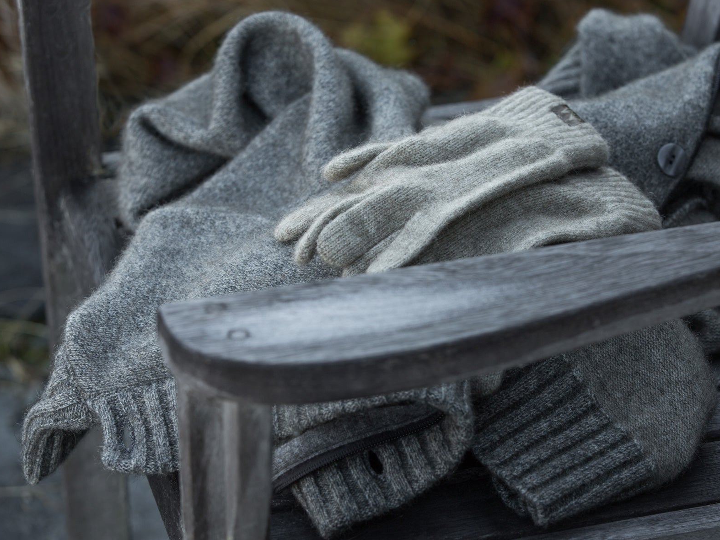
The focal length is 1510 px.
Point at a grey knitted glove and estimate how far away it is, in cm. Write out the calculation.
Location: (437, 180)
Opposite edges: (283, 241), (579, 120)
Size in the image = sqrt((579 - 283)**2 + (241 - 120)**2) = 320 px
Physical size ~ 22.0 cm
Distance from the camera = focal length * physical size / size in the image = 1510 * 22.0 / 320 = 103.8 cm
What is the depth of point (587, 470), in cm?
99.0
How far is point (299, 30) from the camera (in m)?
1.231
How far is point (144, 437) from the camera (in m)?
0.994
